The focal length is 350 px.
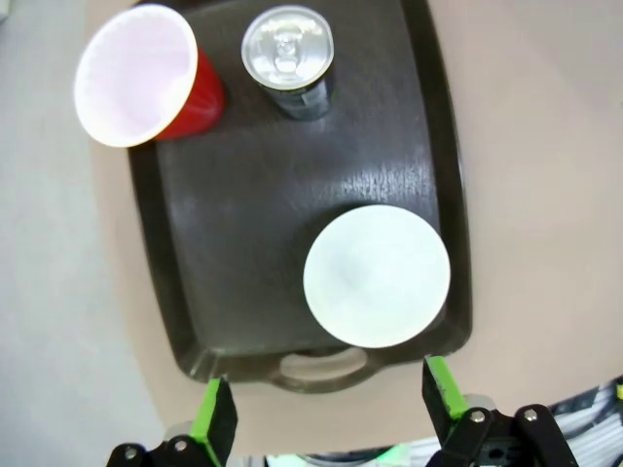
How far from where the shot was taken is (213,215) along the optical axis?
1.004ft

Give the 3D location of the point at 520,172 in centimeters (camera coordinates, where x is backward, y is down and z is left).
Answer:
(-31.7, -7.2, -22.6)

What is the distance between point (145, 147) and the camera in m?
0.29

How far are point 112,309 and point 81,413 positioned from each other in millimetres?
191

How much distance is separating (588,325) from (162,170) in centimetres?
54.2

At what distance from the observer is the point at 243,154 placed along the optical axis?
29.6cm

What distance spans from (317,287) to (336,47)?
208 millimetres

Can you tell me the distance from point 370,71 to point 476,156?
132 millimetres

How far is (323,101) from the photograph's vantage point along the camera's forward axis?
0.25m

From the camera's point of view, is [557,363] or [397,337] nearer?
[397,337]

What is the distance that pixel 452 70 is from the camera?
0.976 feet

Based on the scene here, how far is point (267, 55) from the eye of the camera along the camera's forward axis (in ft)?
0.61

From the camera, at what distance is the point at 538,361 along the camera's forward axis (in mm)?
355

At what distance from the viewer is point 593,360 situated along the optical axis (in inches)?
14.34

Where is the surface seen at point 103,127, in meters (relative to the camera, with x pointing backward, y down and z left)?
(-0.189, -0.071, 0.125)

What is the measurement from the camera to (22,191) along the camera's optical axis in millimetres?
325

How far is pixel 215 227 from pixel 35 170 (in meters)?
0.24

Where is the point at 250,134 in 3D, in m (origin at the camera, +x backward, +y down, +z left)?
(-0.293, -0.092, 0.046)

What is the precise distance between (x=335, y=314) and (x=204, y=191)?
15.5 centimetres
